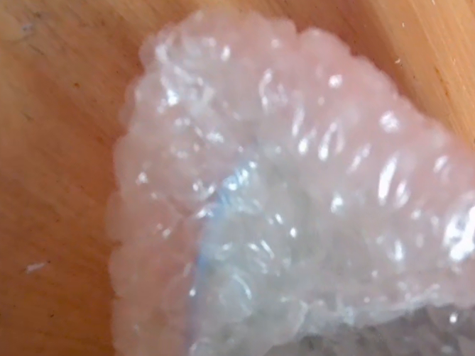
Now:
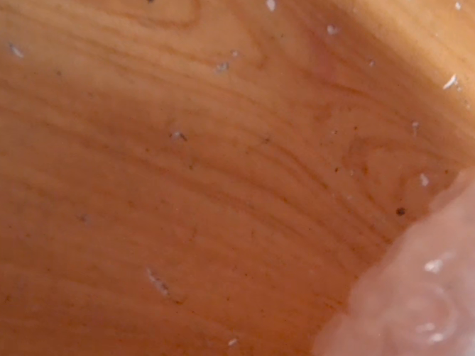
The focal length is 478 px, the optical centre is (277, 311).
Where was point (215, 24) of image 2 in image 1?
out of view
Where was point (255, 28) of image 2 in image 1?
out of view
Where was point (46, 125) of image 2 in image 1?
out of view
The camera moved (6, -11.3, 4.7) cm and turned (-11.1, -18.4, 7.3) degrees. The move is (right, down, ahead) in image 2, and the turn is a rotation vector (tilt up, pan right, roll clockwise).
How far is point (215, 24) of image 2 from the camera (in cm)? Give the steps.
Match in image 1: out of view, so can't triangulate
Depth by eye ≈ 10.7 cm
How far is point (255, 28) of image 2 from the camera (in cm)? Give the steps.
Match in image 1: out of view, so can't triangulate
Depth by eye ≈ 11.2 cm
